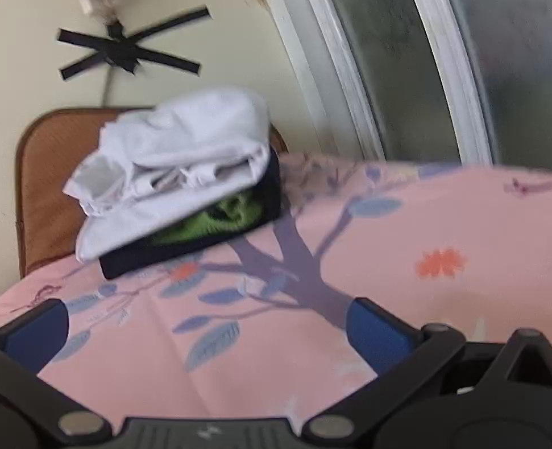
pixel (489, 130) distance from viewpoint (inches) = 16.3
deeper of pixel (334, 325) and pixel (422, 27) = pixel (422, 27)
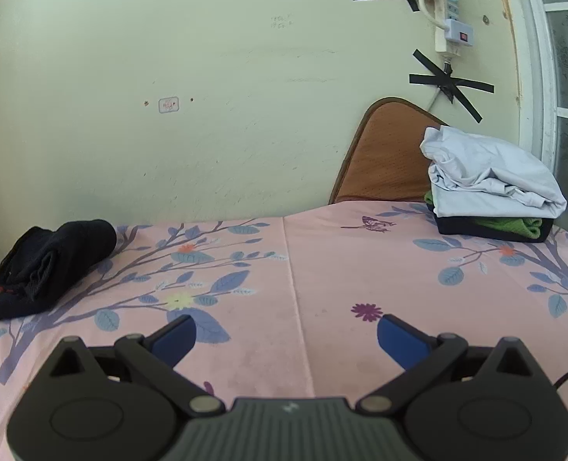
pixel (479, 304) distance from viewpoint (inches) = 8.2
deeper of pixel (522, 158) and pixel (63, 256) = pixel (522, 158)
